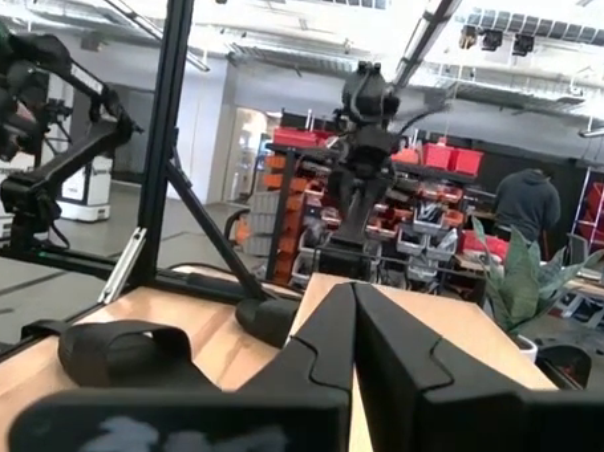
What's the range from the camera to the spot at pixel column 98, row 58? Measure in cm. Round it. 436 cm
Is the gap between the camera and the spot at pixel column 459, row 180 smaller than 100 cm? nope
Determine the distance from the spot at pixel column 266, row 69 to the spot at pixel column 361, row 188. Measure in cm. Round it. 418 cm
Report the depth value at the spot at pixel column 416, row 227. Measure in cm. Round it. 210 cm
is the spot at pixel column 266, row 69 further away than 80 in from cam yep
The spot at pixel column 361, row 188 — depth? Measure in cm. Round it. 63 cm
